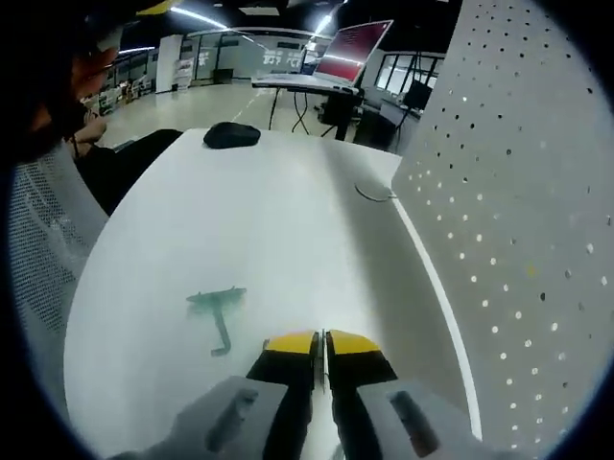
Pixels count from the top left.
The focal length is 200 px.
> Can you tell if pixel (x=336, y=295) is closer to the camera than pixel (x=223, y=216)? True or false?
True.
> Guess how far pixel (x=213, y=264) is from the lens.
Around 0.151 meters.
> Tell me the distance from the viewpoint to pixel (x=216, y=113).
Around 2.602 meters.
> Find the distance between pixel (x=213, y=264) and pixel (x=150, y=240).
Around 0.079 meters.
> Looking at this photo, what's the depth of pixel (x=247, y=356)?
Around 0.112 meters.
> depth of pixel (x=448, y=208)
Around 0.177 meters.
> does pixel (x=150, y=240) exceed 0.1 meters in distance from the camera
True or false?
True.
